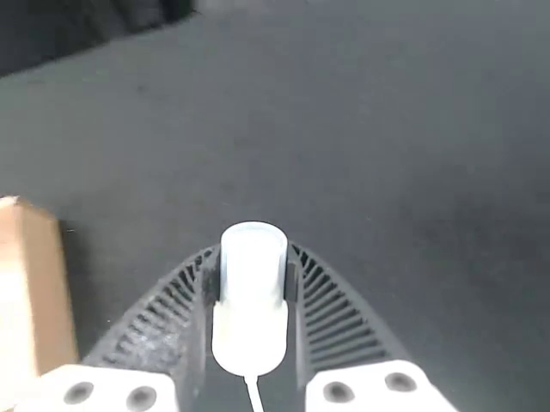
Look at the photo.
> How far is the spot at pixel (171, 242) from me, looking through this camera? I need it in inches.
12.6 in
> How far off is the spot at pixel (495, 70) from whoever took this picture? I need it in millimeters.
319 mm
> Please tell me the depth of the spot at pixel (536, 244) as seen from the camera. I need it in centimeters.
26.8 cm
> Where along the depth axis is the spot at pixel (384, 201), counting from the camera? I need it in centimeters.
29.9 cm
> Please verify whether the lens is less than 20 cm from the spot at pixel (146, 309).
yes
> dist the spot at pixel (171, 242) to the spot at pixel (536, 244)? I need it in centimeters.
26.9 cm
